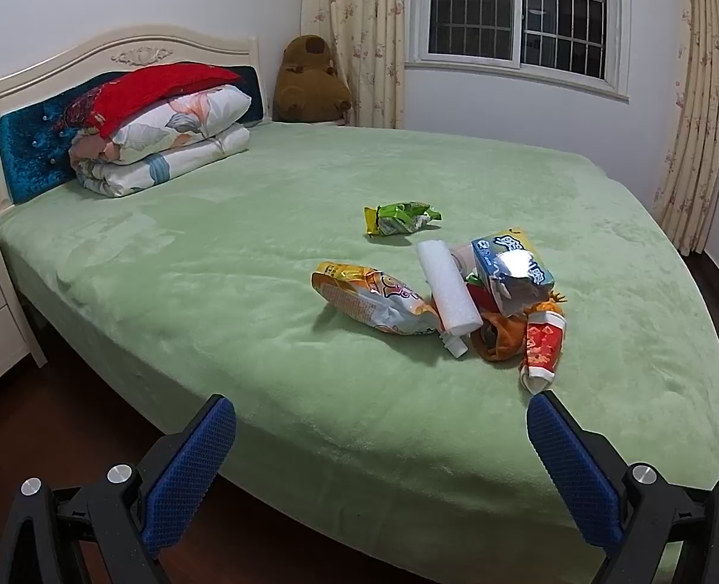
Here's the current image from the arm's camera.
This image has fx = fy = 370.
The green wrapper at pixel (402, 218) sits 53.5 centimeters from the camera.
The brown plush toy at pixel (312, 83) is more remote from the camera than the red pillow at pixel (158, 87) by 120.4 centimeters.
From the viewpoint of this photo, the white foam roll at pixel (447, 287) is 34.3 centimeters away.
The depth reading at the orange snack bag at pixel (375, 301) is 34.6 centimeters.
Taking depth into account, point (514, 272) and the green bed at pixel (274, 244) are 37.7 centimeters apart.
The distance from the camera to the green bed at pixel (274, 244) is 56.0 centimeters.
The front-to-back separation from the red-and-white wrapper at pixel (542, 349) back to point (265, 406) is 5.2 centimeters.
